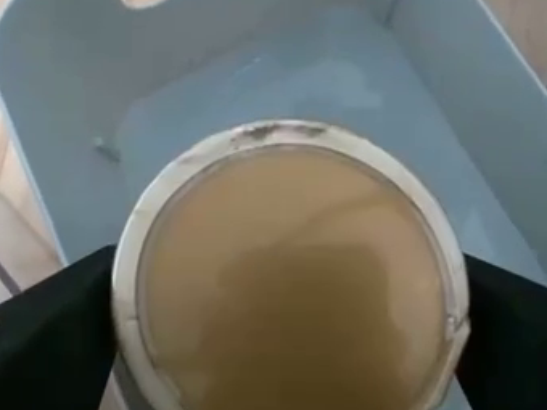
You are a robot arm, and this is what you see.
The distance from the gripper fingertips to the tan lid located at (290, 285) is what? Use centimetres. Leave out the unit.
2.4
